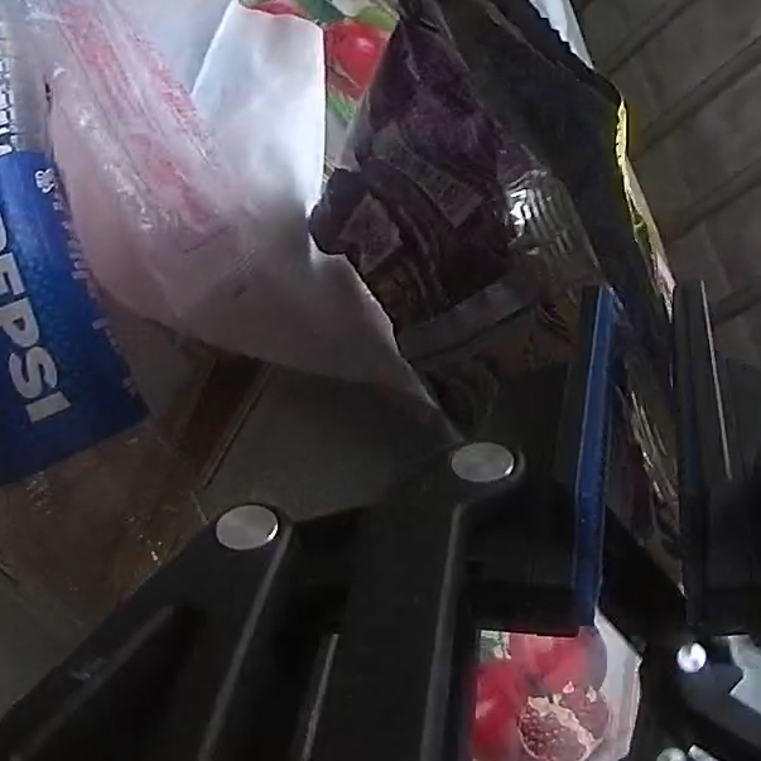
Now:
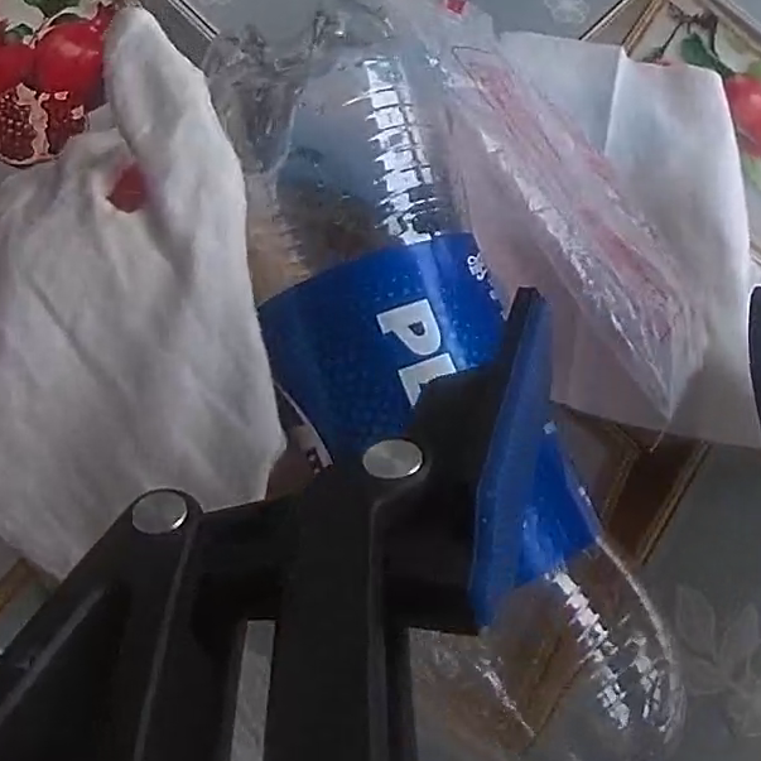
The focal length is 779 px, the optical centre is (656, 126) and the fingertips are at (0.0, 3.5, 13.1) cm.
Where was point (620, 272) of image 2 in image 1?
[162, 191]
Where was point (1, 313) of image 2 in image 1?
out of view
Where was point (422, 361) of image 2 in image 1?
out of view
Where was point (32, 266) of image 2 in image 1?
out of view
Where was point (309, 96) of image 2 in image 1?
out of view
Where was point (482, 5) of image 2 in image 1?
out of view
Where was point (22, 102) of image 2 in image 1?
out of view
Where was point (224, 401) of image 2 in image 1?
out of view
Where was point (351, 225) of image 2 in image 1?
out of view
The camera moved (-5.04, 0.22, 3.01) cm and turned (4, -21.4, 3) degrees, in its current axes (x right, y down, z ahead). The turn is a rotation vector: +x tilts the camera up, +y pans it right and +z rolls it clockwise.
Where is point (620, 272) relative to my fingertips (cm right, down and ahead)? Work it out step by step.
In image 1: (162, 191)
Lens distortion: too large to triangulate
Estimated depth: about 21.2 cm
Right of the camera = (x - centre x) * depth / focal length = (620 - 656) * 21.2 / 779 = -1.0 cm
Down from the camera = (y - centre y) * depth / focal length = (272 - 126) * 21.2 / 779 = 4.0 cm
Offset = (right, down, depth) - fingertips = (-1.0, 4.0, 21.2) - (0.0, 3.5, 13.1) = (-1.0, 0.5, 8.1) cm
Between the fingers? no
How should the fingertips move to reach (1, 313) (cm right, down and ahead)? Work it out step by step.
In image 1: out of view, so can't triangulate
Estimated depth: about 11.7 cm
Right of the camera: about -13.8 cm
Down from the camera: about 4.0 cm
Offset = (right, down, depth) - fingertips = (-13.8, 4.0, 11.7) - (0.0, 3.5, 13.1) = (-13.8, 0.5, -1.4) cm
Between the fingers? no
